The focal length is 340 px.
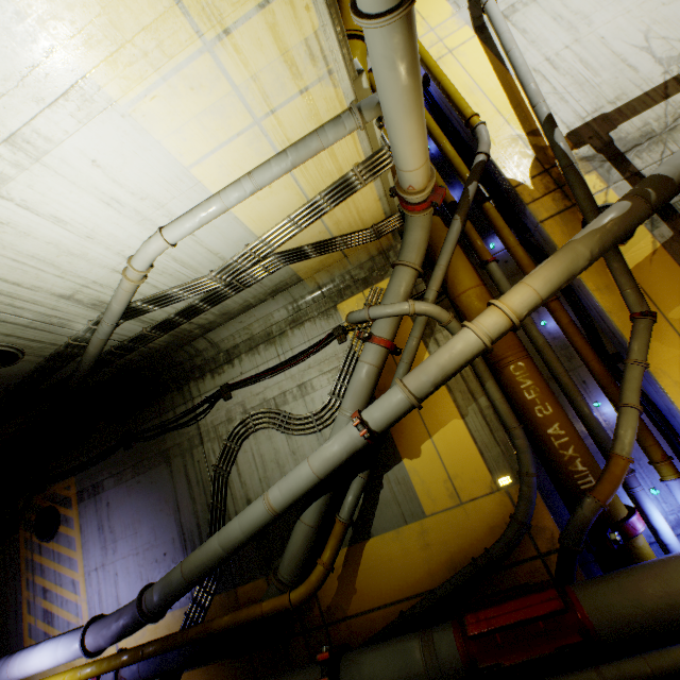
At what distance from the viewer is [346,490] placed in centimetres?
655

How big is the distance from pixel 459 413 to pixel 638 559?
304 cm

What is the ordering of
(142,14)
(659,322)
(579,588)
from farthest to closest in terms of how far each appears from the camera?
(659,322), (579,588), (142,14)

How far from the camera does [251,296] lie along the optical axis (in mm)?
7285

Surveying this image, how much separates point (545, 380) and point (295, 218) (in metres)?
5.05

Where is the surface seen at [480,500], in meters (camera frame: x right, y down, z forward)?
(2.41, 2.75, 5.82)

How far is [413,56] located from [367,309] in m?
3.69

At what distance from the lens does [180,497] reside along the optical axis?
7660mm

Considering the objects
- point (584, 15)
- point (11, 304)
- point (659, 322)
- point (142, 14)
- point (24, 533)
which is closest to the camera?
point (142, 14)

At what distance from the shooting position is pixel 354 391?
20.3 ft

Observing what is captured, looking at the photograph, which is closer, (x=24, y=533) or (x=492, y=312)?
(x=492, y=312)

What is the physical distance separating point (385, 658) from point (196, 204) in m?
6.87

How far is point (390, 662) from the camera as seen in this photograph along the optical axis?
469 centimetres

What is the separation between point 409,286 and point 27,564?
11.6 metres

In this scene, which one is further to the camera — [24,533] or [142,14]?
[24,533]

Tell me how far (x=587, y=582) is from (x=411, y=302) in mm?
4601

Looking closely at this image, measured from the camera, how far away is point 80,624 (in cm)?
772

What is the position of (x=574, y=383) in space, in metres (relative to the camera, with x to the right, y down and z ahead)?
(4.03, 0.74, 5.85)

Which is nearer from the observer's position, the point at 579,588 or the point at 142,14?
the point at 142,14

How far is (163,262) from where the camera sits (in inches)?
215

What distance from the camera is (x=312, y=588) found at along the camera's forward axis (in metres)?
5.41

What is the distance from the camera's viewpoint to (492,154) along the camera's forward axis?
7.20 m

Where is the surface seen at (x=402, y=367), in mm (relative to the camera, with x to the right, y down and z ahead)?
(1164, 507, 6367)
